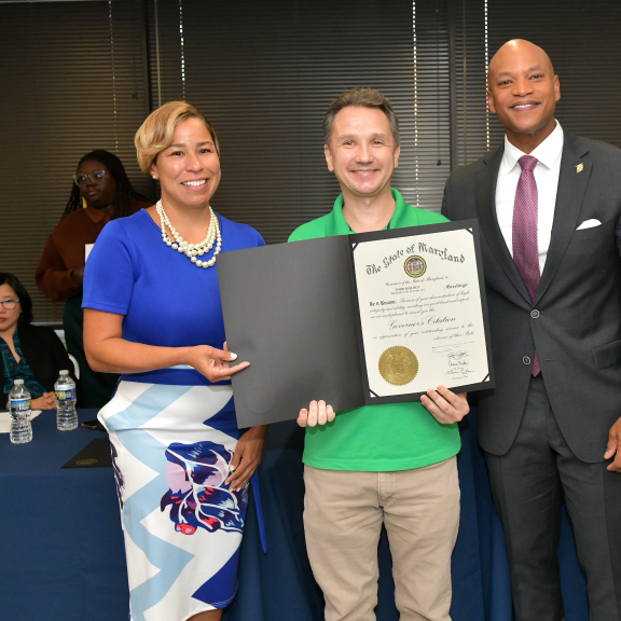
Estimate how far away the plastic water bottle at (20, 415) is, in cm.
214.6
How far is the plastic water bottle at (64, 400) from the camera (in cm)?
231.2
